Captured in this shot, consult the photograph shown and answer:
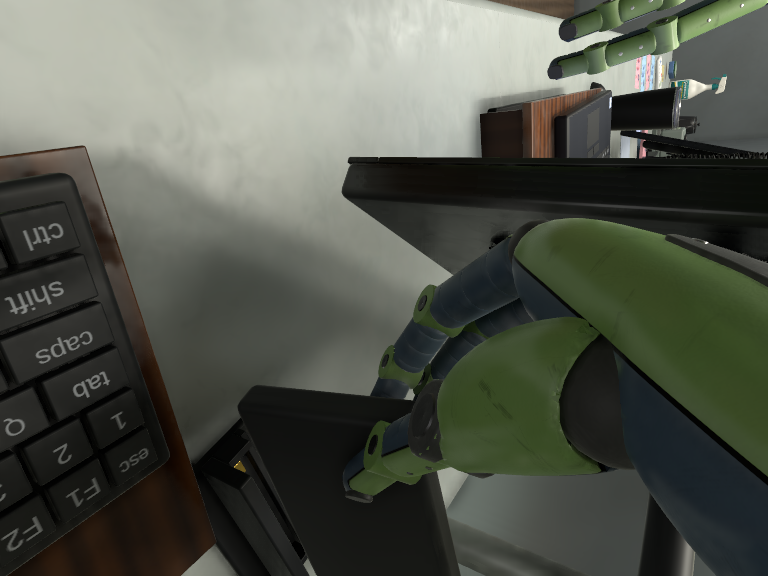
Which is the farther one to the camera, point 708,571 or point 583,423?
point 708,571

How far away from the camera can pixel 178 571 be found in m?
0.243

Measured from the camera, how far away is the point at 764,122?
3.927m

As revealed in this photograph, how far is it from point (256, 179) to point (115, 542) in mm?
239

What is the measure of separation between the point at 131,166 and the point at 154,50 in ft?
0.230

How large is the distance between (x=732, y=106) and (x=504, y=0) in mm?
2379

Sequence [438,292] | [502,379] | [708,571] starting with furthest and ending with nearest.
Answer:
1. [708,571]
2. [438,292]
3. [502,379]

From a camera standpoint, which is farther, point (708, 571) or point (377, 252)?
point (708, 571)

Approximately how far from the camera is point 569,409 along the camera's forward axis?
7.7 cm

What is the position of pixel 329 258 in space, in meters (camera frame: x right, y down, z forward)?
(-0.049, -0.027, 0.428)

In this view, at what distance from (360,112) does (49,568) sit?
0.390 metres

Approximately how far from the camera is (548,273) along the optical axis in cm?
9.9

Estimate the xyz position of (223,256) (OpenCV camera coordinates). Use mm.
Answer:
(-113, -22, 334)

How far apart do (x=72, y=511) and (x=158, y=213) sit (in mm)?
174

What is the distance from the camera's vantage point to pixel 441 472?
67.9 cm

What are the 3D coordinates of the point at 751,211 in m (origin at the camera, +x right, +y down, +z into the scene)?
(0.125, -0.026, 0.161)

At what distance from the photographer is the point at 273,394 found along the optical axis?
19.8 cm

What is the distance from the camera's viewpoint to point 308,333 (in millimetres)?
416

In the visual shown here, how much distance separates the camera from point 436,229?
278mm

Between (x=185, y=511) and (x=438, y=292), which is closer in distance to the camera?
(x=438, y=292)

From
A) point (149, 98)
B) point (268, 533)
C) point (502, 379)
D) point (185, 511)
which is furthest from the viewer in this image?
point (268, 533)

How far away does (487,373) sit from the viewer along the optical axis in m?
0.091

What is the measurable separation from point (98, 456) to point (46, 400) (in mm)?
34
